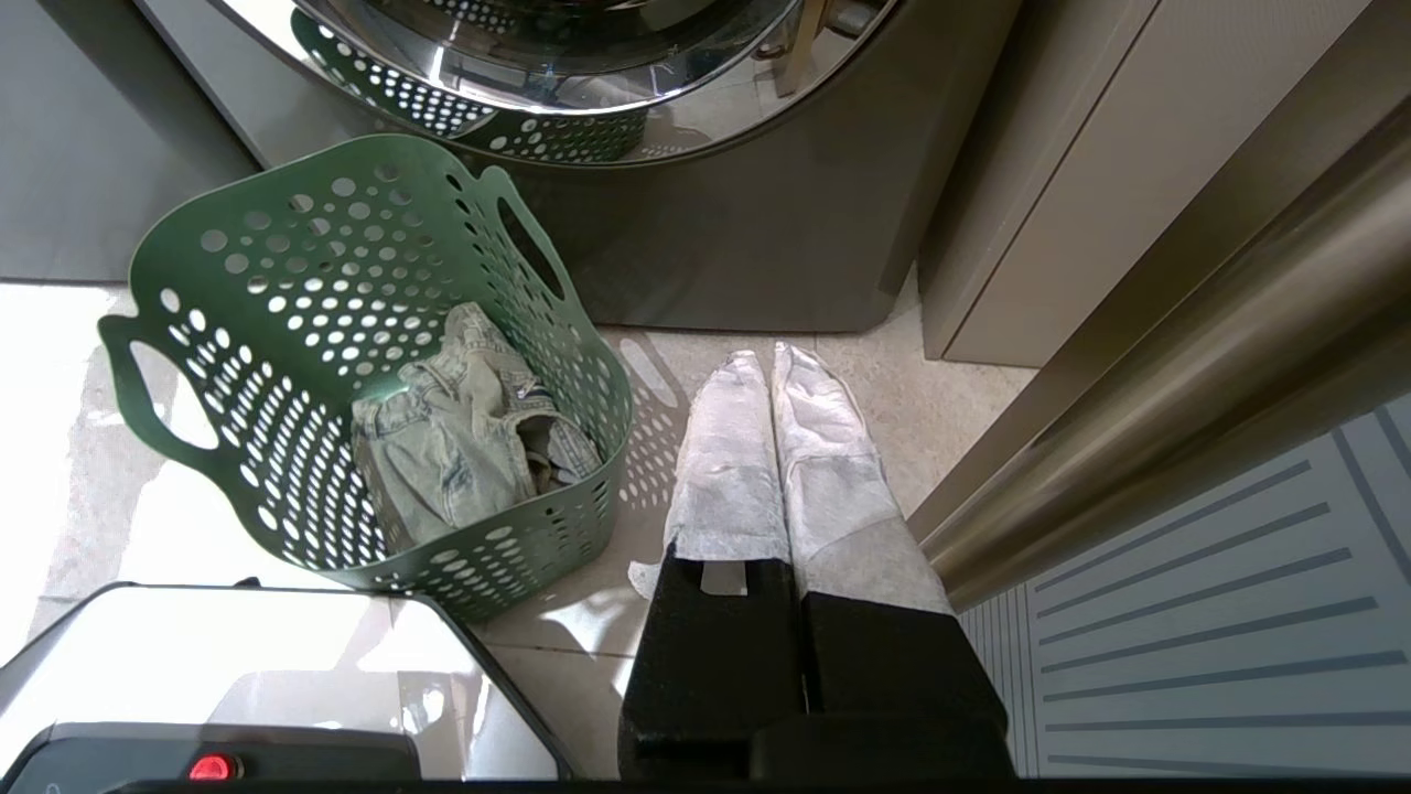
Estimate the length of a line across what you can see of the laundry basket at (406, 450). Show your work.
True size ≈ 43.9 cm
Edge pixels: (251, 178), (497, 611)
Apparent size = √((497 − 251)² + (611 − 178)²) = 498 px
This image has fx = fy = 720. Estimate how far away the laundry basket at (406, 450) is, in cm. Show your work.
Distance from the camera = focal length × true size / apparent size = 720 × 43.9 / 498 = 63.5 cm
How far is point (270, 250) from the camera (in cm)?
65.7
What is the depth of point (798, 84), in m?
0.524
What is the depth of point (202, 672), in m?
0.484
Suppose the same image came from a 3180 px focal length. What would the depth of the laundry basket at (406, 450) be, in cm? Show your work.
Distance from the camera = focal length × true size / apparent size = 3180 × 43.9 / 498 = 280.3 cm
